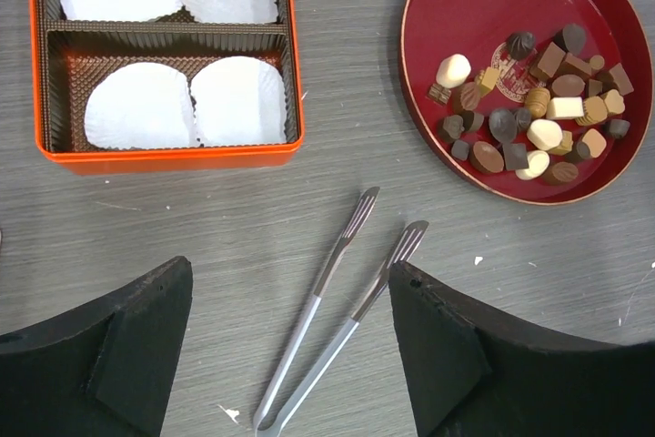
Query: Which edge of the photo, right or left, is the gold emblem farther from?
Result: left
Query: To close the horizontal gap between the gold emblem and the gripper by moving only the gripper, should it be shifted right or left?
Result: right
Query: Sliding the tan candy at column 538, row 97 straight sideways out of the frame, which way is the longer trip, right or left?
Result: left
